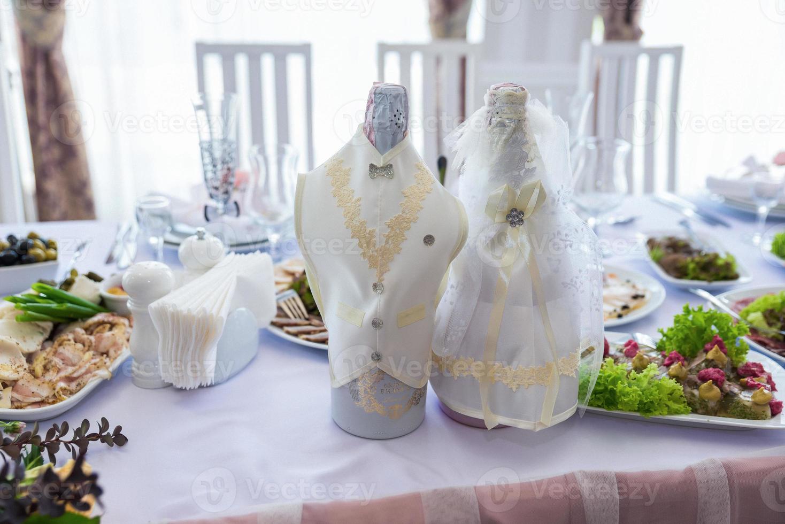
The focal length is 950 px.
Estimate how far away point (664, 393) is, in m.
0.990
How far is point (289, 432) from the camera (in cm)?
98.9
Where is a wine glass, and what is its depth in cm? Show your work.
Location: (218, 146)
Edges: (215, 94), (221, 215)
Size in the image = sqrt((221 - 215)^2 + (215 - 94)^2) = 121 px
Physical size: about 17.0 cm
Distance from the camera = focal length * physical size / size in the image = 950 * 17.0 / 121 = 133.5 cm
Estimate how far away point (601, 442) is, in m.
0.975
